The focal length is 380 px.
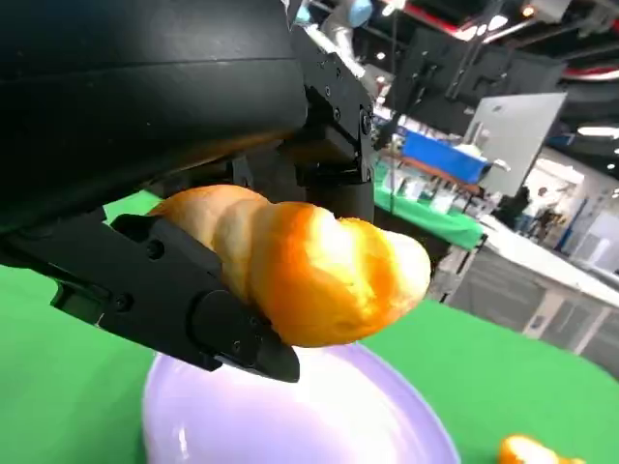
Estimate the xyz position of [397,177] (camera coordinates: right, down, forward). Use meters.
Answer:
(0.222, -0.152, 1.033)

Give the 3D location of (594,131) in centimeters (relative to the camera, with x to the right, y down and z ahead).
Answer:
(374.0, -136.5, 503.6)

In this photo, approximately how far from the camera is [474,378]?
0.401 meters

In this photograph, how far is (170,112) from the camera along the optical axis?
6.4 cm

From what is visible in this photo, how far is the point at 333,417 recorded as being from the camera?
0.855 feet

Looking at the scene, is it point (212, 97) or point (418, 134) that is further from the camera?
point (418, 134)

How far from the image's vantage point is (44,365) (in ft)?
0.699

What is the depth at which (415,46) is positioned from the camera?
7.969 ft

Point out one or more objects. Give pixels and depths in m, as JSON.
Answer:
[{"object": "plate", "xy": [291, 417], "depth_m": 0.246}]

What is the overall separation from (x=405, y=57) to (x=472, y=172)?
5.575 feet

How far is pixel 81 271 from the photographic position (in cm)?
7.2

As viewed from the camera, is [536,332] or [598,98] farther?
[598,98]

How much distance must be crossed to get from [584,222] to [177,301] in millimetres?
6468

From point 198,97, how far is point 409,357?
37.6 cm

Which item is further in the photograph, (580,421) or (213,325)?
(580,421)

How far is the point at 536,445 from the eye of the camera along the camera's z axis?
272mm

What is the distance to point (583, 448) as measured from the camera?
1.162 feet

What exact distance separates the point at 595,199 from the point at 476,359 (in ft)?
19.895
